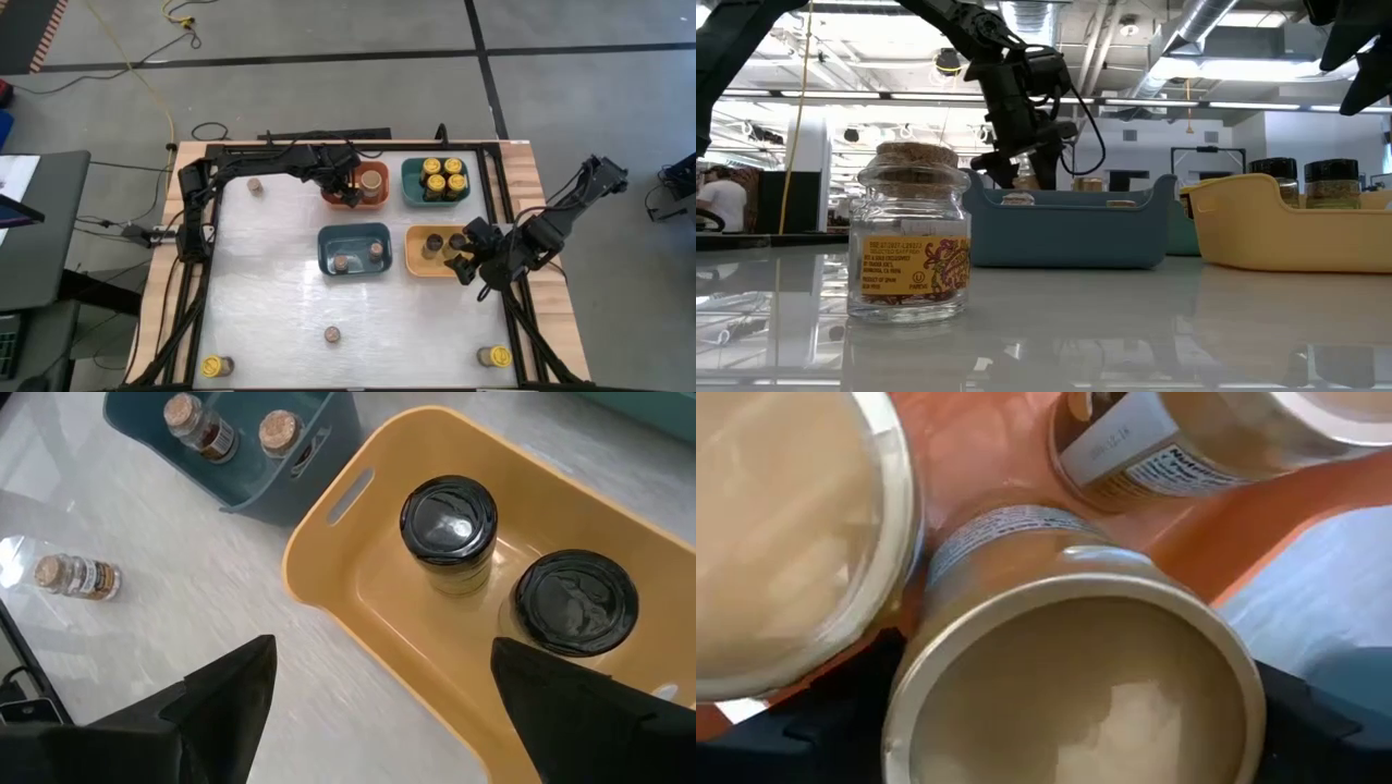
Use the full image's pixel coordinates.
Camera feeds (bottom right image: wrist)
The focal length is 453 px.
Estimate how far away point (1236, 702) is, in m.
0.070
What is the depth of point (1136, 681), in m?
0.070
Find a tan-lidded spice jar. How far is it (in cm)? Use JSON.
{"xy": [1075, 709], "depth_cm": 7.1}
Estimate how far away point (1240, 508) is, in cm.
17.4
